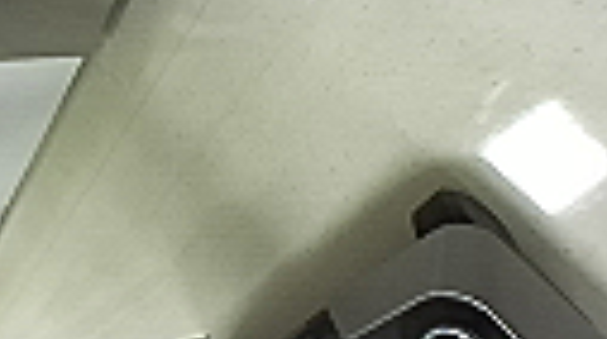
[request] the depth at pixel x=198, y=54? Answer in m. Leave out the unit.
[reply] 0.771
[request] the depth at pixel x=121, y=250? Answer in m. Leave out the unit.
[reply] 0.991
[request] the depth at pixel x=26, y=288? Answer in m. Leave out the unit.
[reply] 1.220
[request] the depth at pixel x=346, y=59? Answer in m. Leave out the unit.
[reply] 0.680
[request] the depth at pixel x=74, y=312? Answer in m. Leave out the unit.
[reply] 1.149
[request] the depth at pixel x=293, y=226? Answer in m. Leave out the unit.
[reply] 0.790
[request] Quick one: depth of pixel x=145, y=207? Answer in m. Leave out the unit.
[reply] 0.920
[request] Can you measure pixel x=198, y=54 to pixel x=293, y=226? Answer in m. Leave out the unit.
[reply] 0.359
